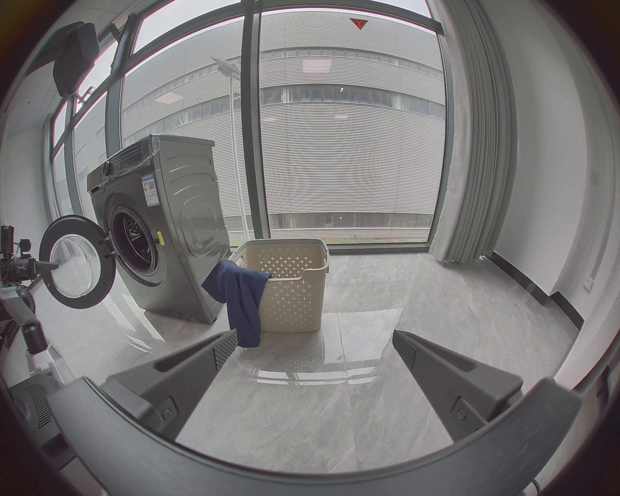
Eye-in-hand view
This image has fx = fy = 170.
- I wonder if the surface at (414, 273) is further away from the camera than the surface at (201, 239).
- Yes
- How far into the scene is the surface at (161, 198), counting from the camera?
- 42.6 cm
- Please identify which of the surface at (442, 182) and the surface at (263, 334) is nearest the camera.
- The surface at (263, 334)
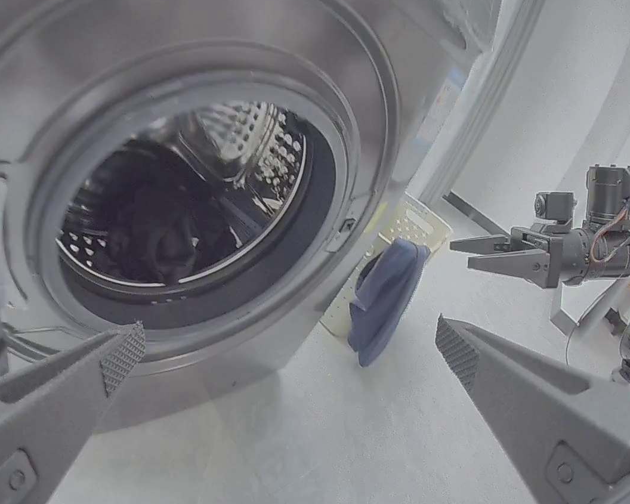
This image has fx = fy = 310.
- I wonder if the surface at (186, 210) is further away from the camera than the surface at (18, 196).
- Yes
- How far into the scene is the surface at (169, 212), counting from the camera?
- 44.6 cm
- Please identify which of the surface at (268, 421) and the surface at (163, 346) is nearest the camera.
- The surface at (163, 346)
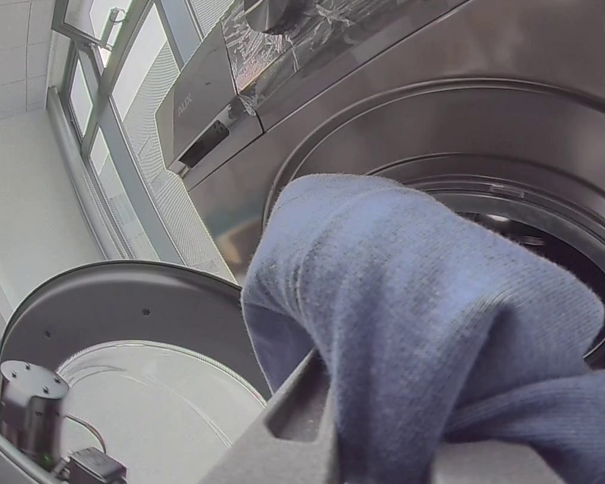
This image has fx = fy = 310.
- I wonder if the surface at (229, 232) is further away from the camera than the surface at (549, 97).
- Yes
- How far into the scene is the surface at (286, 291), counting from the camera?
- 9.5 cm
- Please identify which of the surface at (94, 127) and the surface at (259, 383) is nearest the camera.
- The surface at (259, 383)
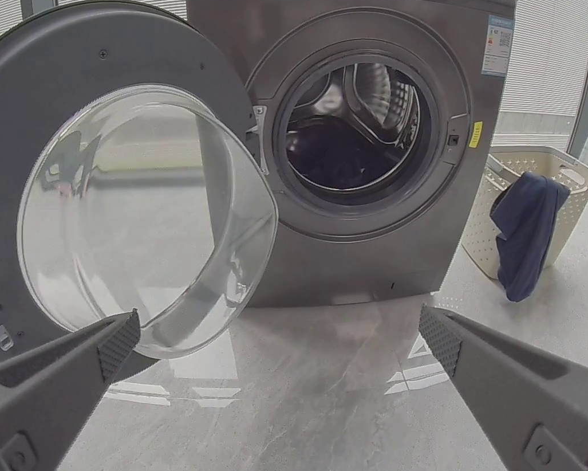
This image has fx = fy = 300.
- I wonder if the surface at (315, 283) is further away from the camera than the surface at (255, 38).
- Yes
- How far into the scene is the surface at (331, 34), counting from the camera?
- 39.2 cm
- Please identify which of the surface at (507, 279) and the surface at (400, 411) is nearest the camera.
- The surface at (400, 411)
